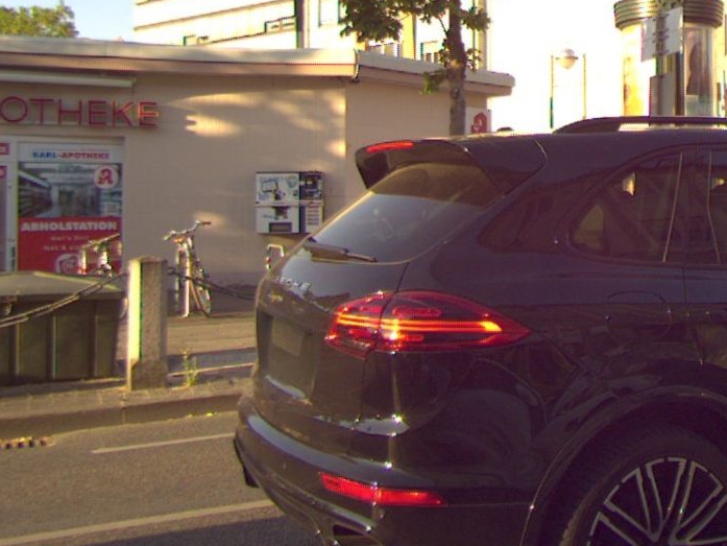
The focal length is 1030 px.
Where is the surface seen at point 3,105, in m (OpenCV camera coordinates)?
(-5.62, -2.66, 18.28)

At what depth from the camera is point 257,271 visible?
149 inches

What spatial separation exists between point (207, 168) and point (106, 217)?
1754mm

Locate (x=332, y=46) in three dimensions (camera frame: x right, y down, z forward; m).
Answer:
(-0.51, -3.80, 18.36)

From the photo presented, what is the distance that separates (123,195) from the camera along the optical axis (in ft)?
61.7

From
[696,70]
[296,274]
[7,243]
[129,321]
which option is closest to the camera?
[296,274]

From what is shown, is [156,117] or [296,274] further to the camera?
[156,117]

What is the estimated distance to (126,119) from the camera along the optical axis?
737 inches

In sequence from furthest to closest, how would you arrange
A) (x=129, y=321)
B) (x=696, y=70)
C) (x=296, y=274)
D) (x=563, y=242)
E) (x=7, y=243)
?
(x=7, y=243) → (x=696, y=70) → (x=129, y=321) → (x=296, y=274) → (x=563, y=242)

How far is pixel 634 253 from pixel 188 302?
12266 millimetres

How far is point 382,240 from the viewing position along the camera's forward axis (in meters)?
3.22

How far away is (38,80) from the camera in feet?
60.3

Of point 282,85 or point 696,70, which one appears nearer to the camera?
point 696,70

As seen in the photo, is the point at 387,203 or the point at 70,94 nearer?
the point at 387,203

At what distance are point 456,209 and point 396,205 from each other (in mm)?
241

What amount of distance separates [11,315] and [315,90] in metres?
10.3

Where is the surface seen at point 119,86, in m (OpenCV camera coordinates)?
(-3.99, -3.08, 18.66)

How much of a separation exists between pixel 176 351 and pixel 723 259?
7891 mm

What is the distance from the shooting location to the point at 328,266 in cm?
333

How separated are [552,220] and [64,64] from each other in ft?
53.8

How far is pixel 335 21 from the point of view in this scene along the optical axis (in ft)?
35.3

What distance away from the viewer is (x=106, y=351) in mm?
10503

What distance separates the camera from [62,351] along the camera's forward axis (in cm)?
953
